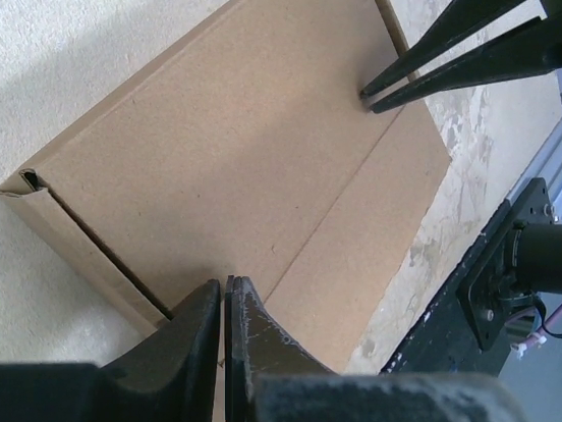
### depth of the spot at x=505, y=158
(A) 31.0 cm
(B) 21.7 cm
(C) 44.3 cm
C

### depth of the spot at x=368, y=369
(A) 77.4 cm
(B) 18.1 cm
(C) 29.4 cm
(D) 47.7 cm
C

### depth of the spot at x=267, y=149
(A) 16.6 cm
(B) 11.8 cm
A

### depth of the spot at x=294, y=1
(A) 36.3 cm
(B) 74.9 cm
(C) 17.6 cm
C

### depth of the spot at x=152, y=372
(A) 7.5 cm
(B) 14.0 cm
A

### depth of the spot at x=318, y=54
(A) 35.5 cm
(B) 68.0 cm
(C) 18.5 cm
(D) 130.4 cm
C

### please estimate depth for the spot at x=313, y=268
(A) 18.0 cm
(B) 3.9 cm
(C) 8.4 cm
A

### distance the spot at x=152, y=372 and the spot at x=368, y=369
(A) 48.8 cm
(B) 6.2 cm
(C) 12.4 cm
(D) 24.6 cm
D

